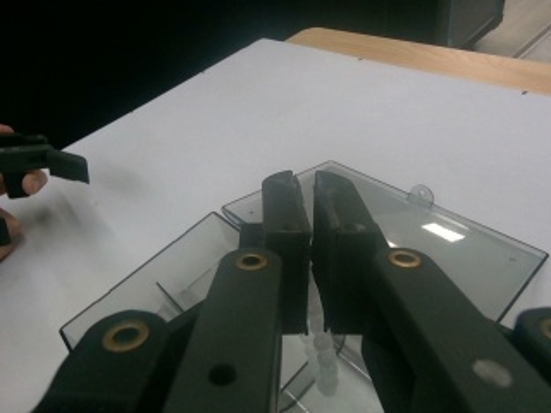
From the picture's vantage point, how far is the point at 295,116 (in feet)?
1.38

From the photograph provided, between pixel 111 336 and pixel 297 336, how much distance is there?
0.19 metres

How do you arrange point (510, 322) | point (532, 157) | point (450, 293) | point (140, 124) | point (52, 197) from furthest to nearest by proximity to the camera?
1. point (140, 124)
2. point (52, 197)
3. point (532, 157)
4. point (510, 322)
5. point (450, 293)

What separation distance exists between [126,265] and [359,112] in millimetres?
274

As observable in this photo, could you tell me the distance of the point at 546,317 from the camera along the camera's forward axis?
60mm

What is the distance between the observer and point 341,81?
452mm

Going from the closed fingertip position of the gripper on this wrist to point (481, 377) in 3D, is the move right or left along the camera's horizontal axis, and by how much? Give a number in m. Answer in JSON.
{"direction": "right", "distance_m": 0.017}

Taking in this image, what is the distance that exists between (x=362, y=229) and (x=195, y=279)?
218mm

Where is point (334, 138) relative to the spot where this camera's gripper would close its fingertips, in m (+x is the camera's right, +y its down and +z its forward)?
(0.050, -0.076, 0.261)

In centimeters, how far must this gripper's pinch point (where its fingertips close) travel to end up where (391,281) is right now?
4.7

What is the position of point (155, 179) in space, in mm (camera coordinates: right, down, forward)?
(-124, -28, 388)

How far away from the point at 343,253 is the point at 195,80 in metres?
0.53

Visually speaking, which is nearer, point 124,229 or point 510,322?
point 510,322

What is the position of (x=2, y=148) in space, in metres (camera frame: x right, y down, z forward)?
(-0.235, -0.050, 0.319)

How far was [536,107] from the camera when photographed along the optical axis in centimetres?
33.5

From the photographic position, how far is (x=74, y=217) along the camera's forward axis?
0.37m

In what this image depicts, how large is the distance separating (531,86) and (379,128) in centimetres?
17.7

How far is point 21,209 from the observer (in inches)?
15.77

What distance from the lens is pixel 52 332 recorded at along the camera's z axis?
0.28 metres

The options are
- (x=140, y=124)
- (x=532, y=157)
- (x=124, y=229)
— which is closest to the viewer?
(x=532, y=157)

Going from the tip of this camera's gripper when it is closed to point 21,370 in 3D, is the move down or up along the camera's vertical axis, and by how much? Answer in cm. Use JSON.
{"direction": "down", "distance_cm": 10.7}

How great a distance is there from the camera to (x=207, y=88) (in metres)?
0.52

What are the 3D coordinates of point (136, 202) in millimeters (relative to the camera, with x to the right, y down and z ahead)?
(-136, -4, 368)

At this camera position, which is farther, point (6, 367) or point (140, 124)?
point (140, 124)

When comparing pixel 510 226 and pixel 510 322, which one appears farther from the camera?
pixel 510 226

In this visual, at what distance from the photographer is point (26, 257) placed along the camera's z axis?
344 mm

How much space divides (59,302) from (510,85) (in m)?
0.49
